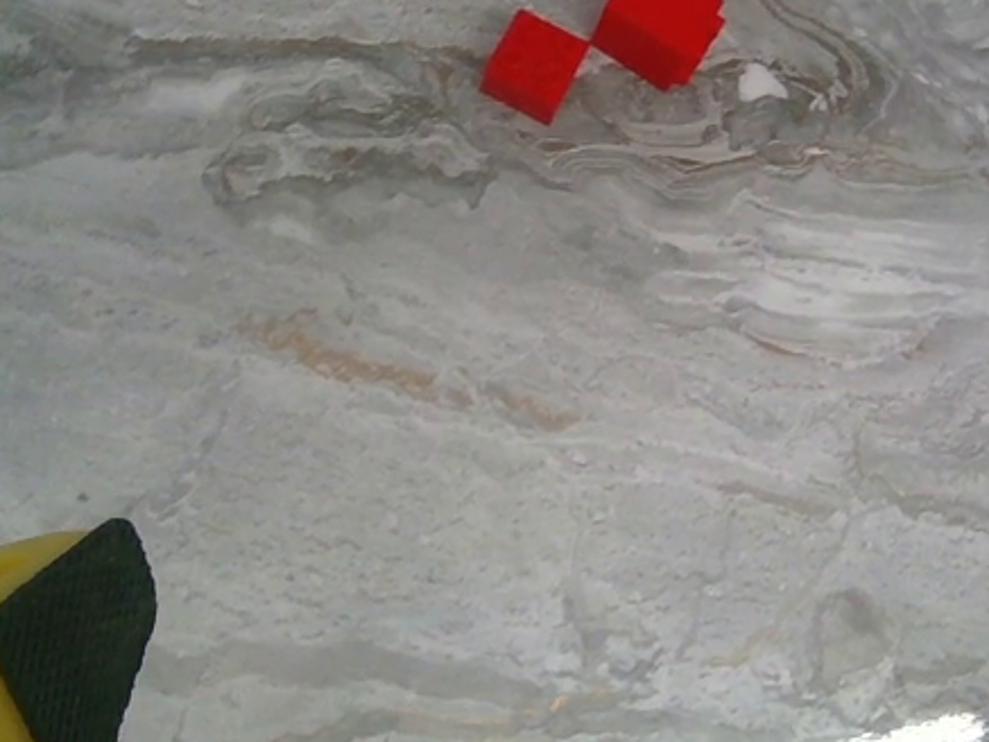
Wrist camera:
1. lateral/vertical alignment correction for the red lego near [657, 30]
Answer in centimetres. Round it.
3cm to the right and 0cm up.
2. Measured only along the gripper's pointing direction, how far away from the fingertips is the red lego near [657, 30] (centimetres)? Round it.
27cm.
